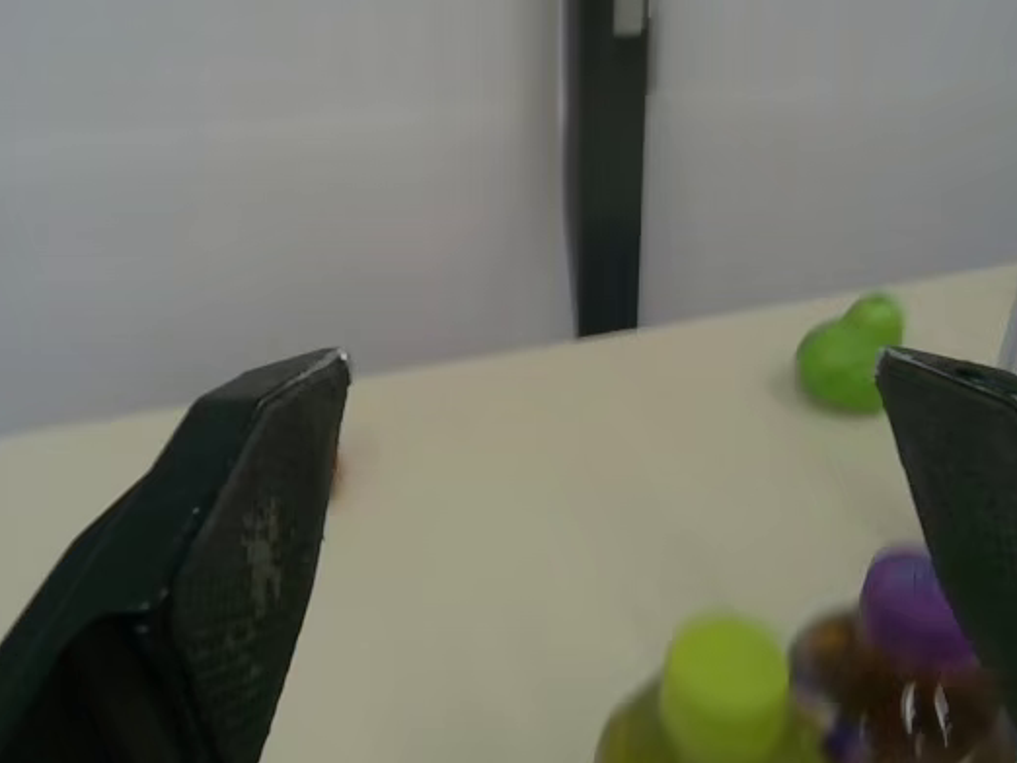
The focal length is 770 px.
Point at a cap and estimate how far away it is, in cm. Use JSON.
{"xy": [727, 672], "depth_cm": 17.4}
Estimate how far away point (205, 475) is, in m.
0.066
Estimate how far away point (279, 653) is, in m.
0.074
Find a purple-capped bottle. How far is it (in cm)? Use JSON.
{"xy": [891, 682], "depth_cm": 20.3}
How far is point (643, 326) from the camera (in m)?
0.844
